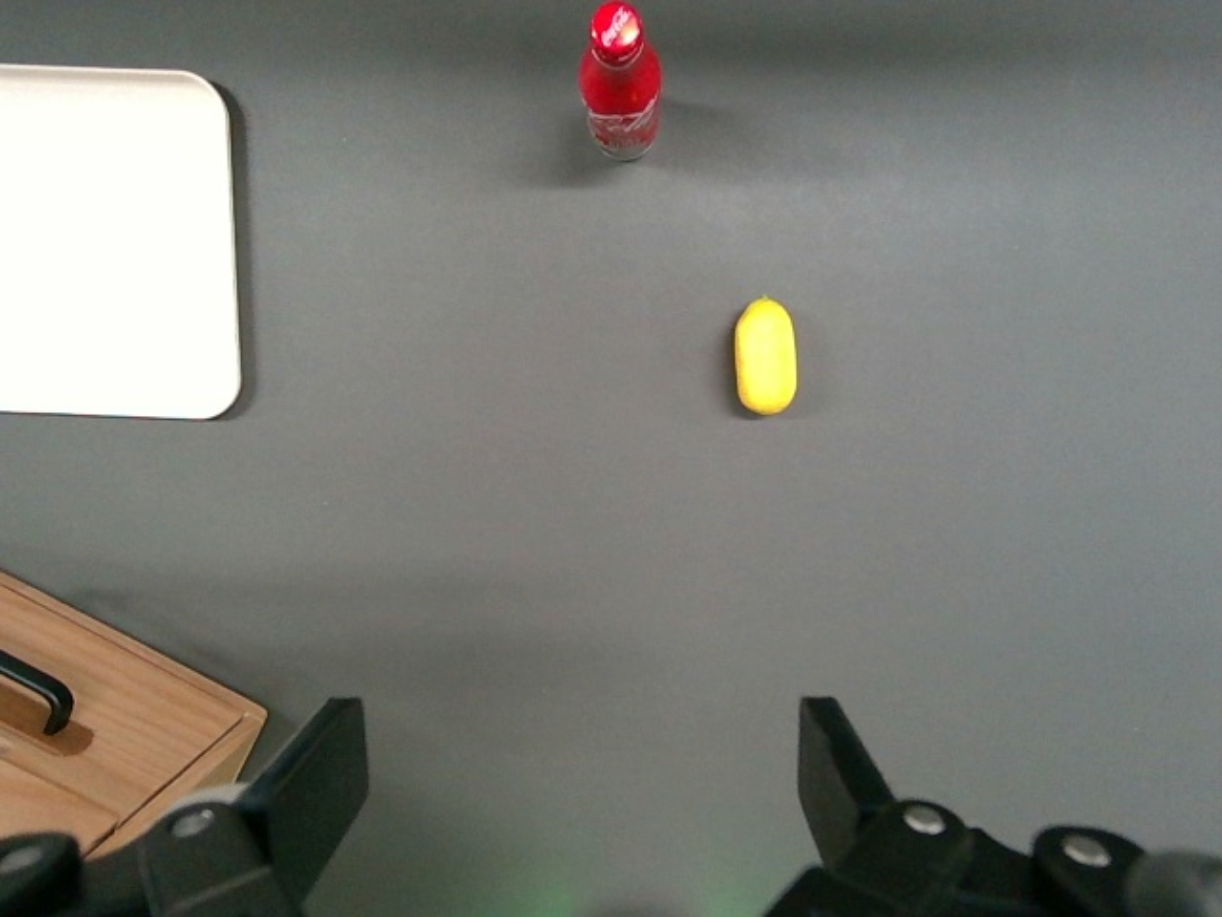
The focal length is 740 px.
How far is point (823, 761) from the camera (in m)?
0.117
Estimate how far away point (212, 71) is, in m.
0.556
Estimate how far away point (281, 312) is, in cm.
58.4
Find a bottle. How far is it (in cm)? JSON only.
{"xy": [623, 79], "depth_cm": 41.8}
